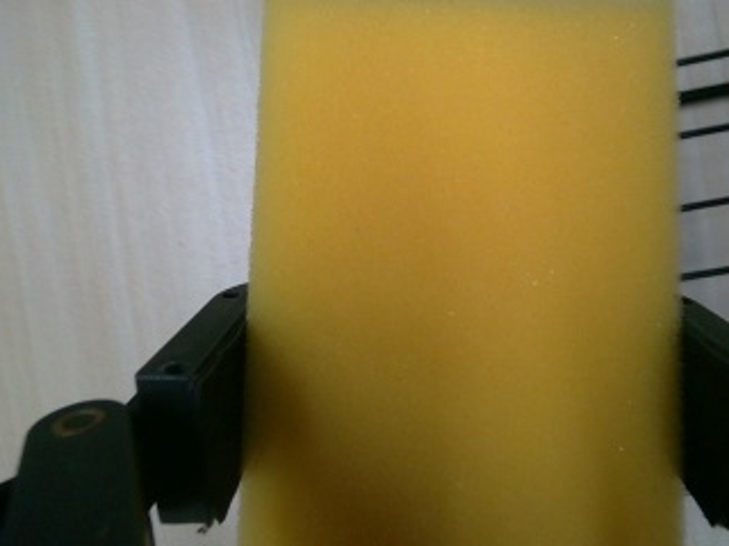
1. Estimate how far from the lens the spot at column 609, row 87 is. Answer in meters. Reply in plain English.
0.064 metres.
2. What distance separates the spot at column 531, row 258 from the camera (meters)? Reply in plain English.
0.063 metres.
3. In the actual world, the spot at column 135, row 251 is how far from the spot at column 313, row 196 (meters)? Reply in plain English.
It's about 0.138 metres.
